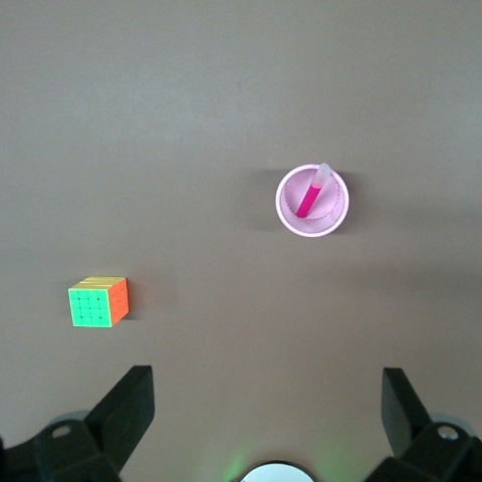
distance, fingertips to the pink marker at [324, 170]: 13.2 in
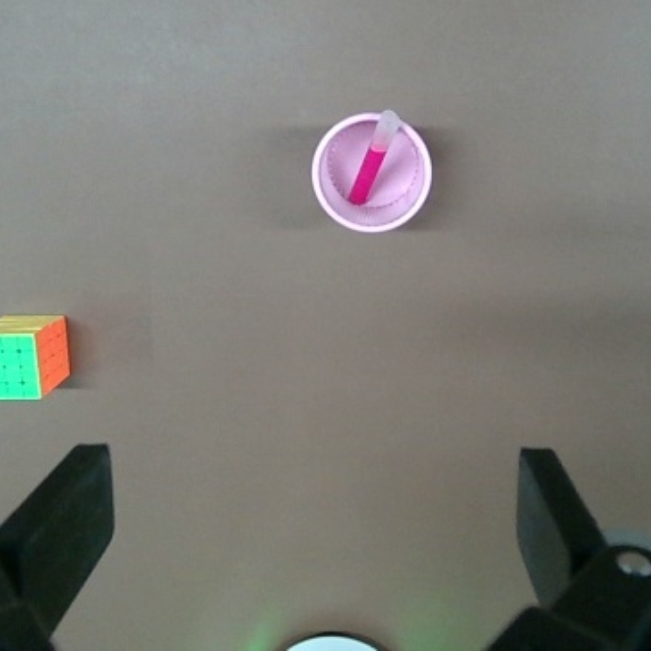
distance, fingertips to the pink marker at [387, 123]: 14.6 in
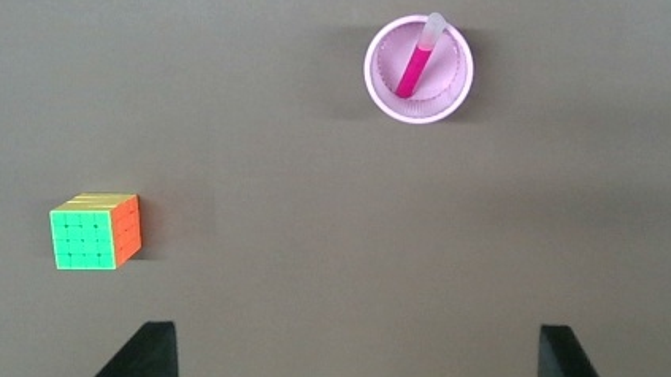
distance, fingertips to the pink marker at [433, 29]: 14.3 in
